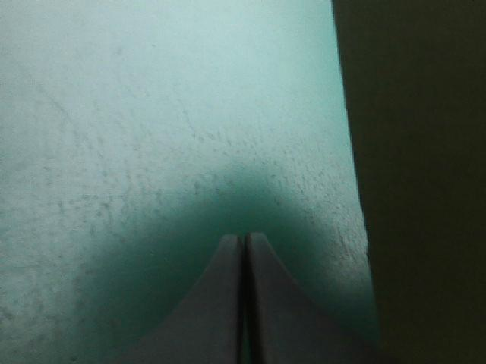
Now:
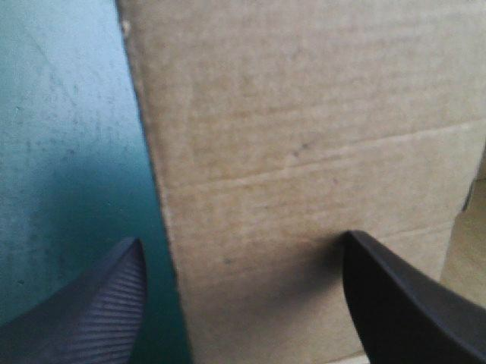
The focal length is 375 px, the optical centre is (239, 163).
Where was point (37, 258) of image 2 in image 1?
[87, 329]
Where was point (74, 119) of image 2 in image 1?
[104, 171]
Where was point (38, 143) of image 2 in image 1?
[70, 202]
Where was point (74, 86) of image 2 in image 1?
[99, 138]
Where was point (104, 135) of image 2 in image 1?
[136, 183]
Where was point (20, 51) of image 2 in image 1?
[40, 111]
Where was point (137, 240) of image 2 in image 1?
on the gripper
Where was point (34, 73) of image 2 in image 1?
[57, 131]
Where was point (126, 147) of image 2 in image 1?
[159, 193]
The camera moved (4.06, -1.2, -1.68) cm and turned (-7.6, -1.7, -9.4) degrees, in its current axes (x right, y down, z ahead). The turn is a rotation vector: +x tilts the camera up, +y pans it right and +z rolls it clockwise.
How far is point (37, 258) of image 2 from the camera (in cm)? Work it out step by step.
Match in image 1: (87, 329)
Lens distortion: small
Without the rotation = (87, 329) rotated by (7.6, 1.7, 9.4) degrees = (86, 247)
Parallax in x = 86 − 37 = 49 px
Pixels from centre = 86 − 239 = -153 px
Depth = (focal length × move right − pixels from centre × move ahead) ÷ parallax = (375 × 4.06 − (-153) × (-1.68)) ÷ 49 = (1522.5 − 257.04) ÷ 49 = 1265.46 ÷ 49 = 25.8 cm
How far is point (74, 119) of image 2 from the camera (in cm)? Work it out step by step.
Match in image 1: (104, 171)
Lens distortion: small
Without the rotation = (104, 171) rotated by (7.6, 1.7, 9.4) degrees = (120, 100)
Parallax in x = 120 − 74 = 46 px
Pixels from centre = 120 − 239 = -119 px
Depth = (focal length × move right − pixels from centre × move ahead) ÷ parallax = (375 × 4.06 − (-119) × (-1.68)) ÷ 46 = (1522.5 − 199.92) ÷ 46 = 1322.58 ÷ 46 = 28.8 cm
